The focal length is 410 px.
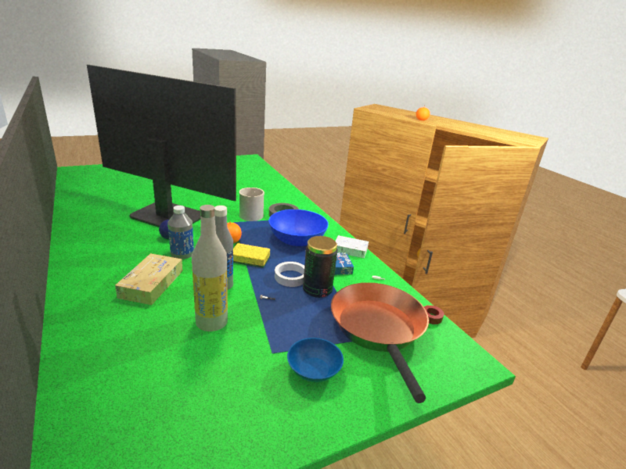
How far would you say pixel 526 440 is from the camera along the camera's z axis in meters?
1.666

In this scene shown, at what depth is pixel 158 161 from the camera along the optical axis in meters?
1.357

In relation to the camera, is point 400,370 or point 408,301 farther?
point 408,301

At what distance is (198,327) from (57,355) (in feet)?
0.948

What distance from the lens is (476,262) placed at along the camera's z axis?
1.946 metres

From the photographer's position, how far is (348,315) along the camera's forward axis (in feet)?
3.476

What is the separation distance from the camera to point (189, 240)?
4.029 ft

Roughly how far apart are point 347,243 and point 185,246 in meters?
0.507

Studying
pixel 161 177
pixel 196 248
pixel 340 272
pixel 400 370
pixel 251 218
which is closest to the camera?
pixel 400 370

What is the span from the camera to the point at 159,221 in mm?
1421

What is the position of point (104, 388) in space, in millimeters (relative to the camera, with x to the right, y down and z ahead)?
(-405, 300, 805)

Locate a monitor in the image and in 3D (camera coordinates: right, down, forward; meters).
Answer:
(166, 135), at (-0.472, -0.319, 1.335)

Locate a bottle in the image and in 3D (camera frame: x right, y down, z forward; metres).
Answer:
[210,275], at (-0.224, 0.089, 0.901)

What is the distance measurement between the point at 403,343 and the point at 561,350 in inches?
66.72

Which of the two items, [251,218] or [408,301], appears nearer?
[408,301]

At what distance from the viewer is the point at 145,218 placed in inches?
56.40

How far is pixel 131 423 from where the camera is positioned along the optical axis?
744 mm

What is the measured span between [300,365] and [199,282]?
0.940 feet

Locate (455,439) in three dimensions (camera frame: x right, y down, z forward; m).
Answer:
(0.566, 0.814, 1.643)
